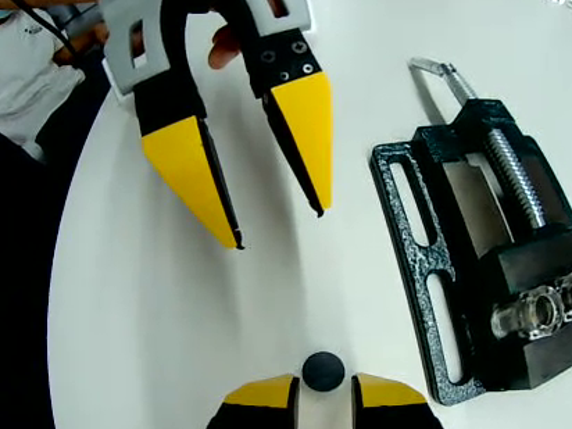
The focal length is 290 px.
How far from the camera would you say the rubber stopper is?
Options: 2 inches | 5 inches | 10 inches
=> 5 inches
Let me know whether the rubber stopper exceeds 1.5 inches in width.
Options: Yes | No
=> No
